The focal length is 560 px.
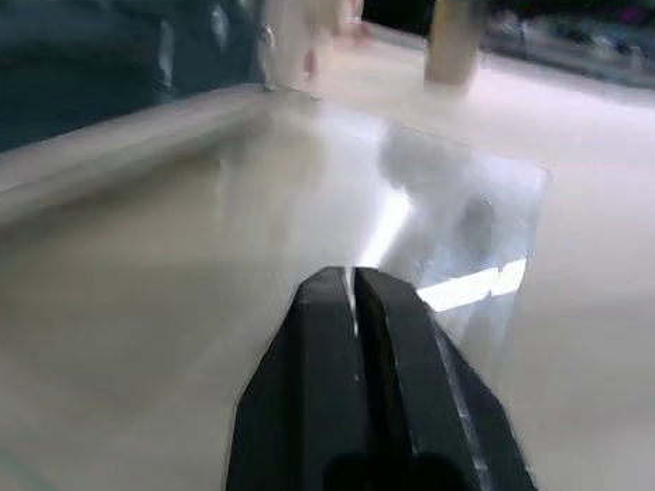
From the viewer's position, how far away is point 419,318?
76 mm

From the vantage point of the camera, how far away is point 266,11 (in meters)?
0.356

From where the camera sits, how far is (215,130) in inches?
12.89

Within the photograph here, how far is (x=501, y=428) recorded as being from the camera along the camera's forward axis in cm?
6.3

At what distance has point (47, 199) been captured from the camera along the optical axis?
0.220m

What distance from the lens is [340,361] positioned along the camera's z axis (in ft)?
0.221

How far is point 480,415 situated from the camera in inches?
2.50
